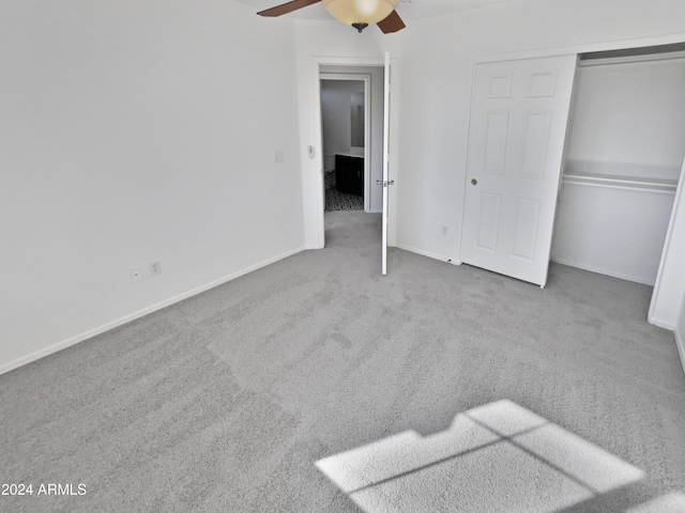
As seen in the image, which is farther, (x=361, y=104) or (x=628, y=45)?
(x=361, y=104)

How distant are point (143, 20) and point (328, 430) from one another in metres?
2.98

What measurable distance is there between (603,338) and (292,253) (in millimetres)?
3028

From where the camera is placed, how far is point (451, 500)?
165 centimetres

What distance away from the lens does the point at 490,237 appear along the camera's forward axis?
12.9 feet

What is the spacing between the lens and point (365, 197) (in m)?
6.32

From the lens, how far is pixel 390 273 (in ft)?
13.1

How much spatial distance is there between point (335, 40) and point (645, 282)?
3.77 metres

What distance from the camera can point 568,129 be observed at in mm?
3516

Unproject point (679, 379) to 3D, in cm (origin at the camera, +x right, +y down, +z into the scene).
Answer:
(199, 73, 236)

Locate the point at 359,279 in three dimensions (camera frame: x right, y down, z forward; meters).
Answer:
(0.16, 0.22, 3.85)

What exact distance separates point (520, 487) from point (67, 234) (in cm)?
298

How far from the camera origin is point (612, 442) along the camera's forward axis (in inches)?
75.7

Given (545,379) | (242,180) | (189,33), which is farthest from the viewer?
(242,180)

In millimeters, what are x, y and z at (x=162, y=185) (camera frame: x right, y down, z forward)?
(-1427, -563, 3162)

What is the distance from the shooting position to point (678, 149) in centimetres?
335

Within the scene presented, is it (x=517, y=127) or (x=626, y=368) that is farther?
(x=517, y=127)

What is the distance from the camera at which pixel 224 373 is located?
2479 mm

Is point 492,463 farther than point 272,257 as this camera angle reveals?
No

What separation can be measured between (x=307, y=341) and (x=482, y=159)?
2387 millimetres

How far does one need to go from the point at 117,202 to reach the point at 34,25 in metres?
1.12

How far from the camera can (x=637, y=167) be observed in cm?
357

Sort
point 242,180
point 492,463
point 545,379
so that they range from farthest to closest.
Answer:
point 242,180
point 545,379
point 492,463
